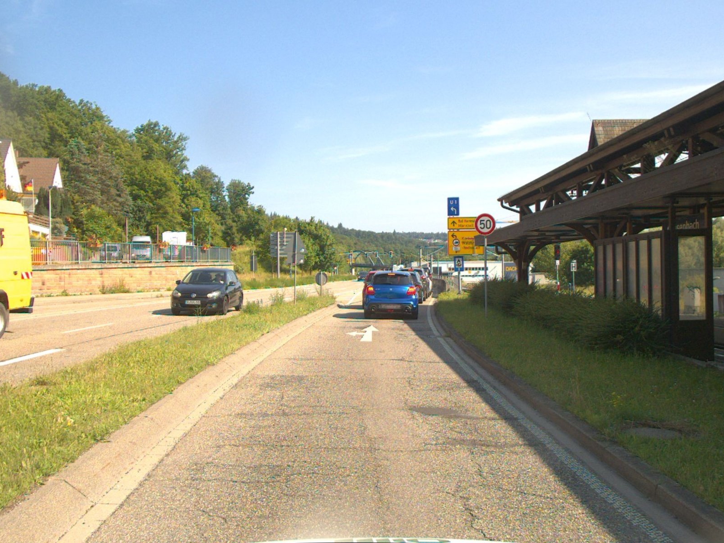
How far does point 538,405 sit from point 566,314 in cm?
680

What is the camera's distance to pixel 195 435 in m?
6.51

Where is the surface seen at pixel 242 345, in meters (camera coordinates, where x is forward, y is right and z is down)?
(12.45, -2.03, 1.21)

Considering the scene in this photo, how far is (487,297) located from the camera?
2597 centimetres

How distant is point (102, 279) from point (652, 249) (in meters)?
27.9

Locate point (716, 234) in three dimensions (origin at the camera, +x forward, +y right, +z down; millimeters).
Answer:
(13504, 6526, -648)

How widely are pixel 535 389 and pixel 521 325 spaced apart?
8291 mm

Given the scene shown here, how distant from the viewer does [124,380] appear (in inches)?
298

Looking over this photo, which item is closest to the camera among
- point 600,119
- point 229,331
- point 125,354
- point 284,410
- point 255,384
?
point 284,410

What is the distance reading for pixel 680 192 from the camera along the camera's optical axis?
12.7 metres

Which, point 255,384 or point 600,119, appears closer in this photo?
point 255,384

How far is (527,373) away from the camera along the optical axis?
9.69 meters

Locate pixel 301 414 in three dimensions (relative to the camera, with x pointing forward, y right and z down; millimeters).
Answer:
(7385, -610, 1380)

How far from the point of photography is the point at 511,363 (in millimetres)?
10557

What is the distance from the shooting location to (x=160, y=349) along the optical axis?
423 inches

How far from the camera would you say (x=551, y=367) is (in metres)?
9.94

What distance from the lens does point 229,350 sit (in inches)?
447

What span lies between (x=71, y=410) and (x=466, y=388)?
4.96 m

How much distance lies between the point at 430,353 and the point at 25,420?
27.2ft

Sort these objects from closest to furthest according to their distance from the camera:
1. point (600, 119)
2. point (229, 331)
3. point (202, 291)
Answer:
1. point (229, 331)
2. point (202, 291)
3. point (600, 119)

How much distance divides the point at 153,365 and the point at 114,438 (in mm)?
3446

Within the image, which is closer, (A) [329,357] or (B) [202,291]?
(A) [329,357]

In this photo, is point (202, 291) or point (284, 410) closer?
point (284, 410)
